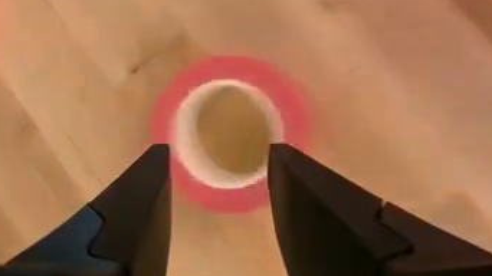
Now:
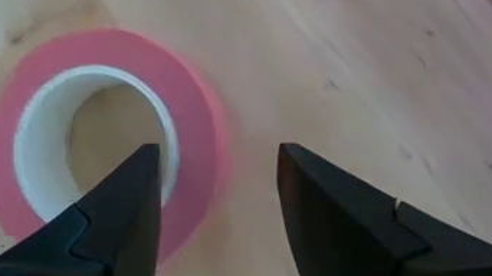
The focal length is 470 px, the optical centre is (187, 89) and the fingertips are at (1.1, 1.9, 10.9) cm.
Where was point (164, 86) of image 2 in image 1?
[268, 87]
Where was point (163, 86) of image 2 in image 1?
[267, 87]
